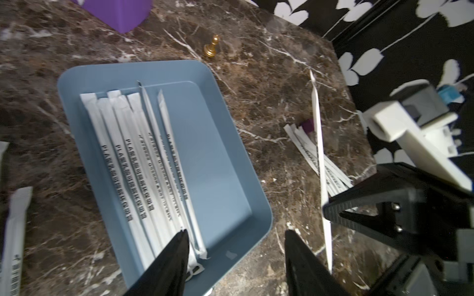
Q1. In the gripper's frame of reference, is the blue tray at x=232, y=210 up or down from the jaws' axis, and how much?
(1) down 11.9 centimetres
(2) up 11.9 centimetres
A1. 1

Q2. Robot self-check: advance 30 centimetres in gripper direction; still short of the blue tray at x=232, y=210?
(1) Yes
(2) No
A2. 2

